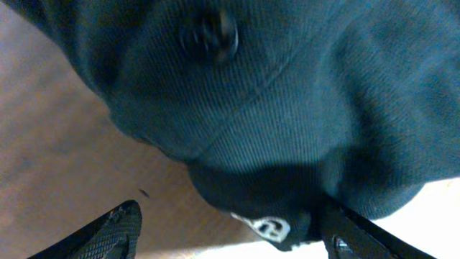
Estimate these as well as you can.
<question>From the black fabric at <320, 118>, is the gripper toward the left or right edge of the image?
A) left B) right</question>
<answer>A</answer>
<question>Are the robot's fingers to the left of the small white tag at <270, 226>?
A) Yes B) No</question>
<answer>A</answer>
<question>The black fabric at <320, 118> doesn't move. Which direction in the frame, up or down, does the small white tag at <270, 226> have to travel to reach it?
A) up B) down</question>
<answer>A</answer>
